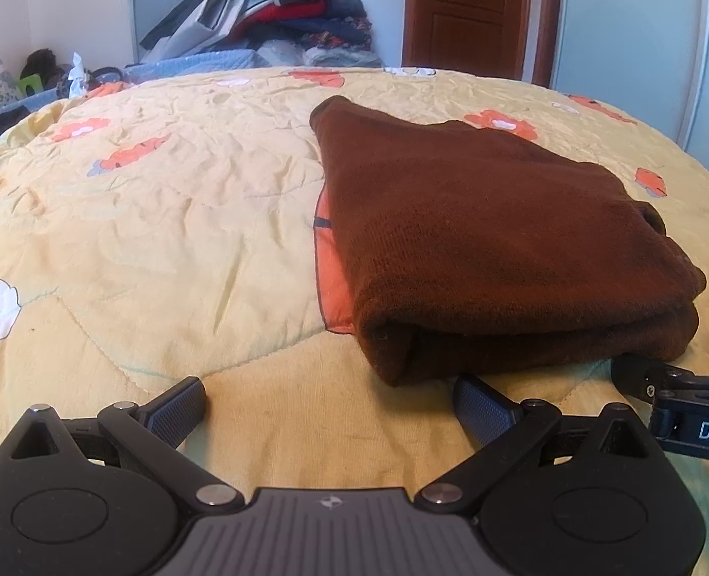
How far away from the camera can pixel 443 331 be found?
134 mm

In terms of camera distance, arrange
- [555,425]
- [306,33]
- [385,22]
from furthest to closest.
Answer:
1. [385,22]
2. [306,33]
3. [555,425]

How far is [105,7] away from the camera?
1.63m

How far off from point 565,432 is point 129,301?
0.643 feet

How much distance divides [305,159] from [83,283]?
0.20 m

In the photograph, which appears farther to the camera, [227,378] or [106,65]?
[106,65]

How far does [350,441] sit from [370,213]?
98 millimetres

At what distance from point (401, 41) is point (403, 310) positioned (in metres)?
2.56

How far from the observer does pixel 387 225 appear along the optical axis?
0.514 ft

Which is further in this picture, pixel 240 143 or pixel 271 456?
pixel 240 143

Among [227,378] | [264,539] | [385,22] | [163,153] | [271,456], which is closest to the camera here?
[264,539]

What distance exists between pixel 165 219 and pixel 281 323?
12.6 centimetres

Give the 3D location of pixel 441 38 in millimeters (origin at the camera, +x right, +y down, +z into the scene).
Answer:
(592, -1617, 2086)

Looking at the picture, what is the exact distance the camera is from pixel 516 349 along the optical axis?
0.14 m

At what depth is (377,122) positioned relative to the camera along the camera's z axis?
29.7 cm

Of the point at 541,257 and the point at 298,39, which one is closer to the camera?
the point at 541,257

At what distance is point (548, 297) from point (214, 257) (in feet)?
0.56

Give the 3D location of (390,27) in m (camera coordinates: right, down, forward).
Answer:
(0.255, -1.649, 2.034)

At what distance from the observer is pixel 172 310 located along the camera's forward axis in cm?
17.3

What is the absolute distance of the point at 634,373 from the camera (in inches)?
5.43

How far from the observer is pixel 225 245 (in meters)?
0.21

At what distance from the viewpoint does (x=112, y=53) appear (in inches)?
73.14

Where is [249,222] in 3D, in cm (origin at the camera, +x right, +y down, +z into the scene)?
(-6.5, -4.1, 23.2)
